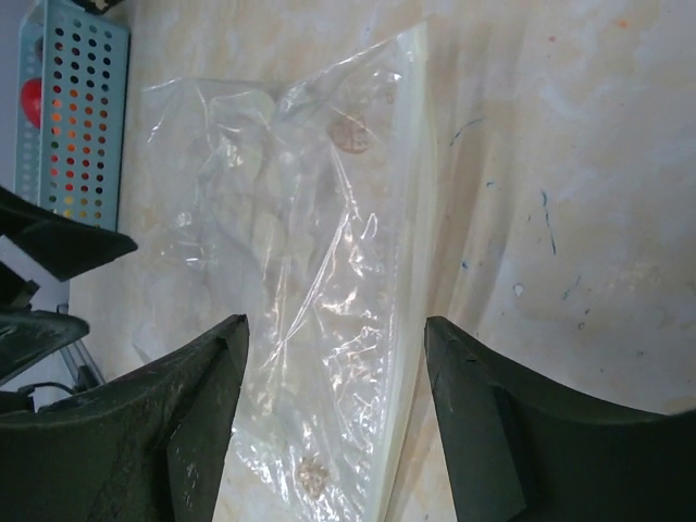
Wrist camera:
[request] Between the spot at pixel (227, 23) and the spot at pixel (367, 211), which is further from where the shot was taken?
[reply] The spot at pixel (227, 23)
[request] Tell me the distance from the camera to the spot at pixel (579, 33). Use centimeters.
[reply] 15.1 cm
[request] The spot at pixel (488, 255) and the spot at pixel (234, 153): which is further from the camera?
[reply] The spot at pixel (234, 153)
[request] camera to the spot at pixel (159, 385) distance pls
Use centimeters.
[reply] 8.5 cm
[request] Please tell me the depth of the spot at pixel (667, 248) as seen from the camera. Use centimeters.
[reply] 13.3 cm
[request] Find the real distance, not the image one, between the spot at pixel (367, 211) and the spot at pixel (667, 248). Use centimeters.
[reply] 13.2 cm
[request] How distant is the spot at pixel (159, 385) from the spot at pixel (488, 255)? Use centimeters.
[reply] 13.5 cm
